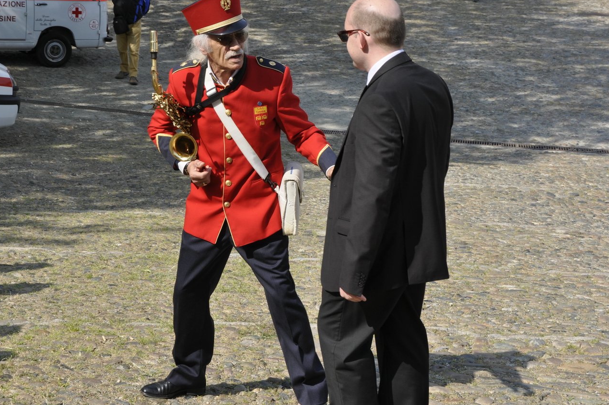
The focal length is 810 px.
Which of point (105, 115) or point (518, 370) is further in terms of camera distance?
point (105, 115)

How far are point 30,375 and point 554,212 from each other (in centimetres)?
632

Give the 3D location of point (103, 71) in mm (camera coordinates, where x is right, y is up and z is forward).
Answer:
(-3988, 2597, 15983)

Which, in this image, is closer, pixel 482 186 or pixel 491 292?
pixel 491 292

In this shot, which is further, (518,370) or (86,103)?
(86,103)

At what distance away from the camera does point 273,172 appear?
4319mm

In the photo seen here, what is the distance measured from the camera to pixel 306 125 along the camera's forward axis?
431 centimetres

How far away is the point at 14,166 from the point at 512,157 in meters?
6.76

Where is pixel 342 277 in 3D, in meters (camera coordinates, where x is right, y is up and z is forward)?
(0.15, -0.30, 3.26)

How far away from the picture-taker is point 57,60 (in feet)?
52.2

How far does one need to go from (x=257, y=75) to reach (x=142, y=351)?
198 centimetres

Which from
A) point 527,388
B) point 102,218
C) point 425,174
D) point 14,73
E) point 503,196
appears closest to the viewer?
point 425,174

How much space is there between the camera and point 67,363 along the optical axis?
15.8 ft

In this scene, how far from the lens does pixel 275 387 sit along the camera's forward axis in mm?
4777

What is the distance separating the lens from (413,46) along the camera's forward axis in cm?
1802

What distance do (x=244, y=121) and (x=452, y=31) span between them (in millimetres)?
15944

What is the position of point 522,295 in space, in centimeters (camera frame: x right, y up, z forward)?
(174, -74, 657)

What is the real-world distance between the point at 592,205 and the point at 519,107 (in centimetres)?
534

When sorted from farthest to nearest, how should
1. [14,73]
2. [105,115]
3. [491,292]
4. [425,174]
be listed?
[14,73], [105,115], [491,292], [425,174]

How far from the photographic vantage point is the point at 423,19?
65.7 feet

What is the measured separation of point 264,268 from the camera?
4212 mm

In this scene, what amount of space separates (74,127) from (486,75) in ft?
27.8

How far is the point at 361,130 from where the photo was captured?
322 cm
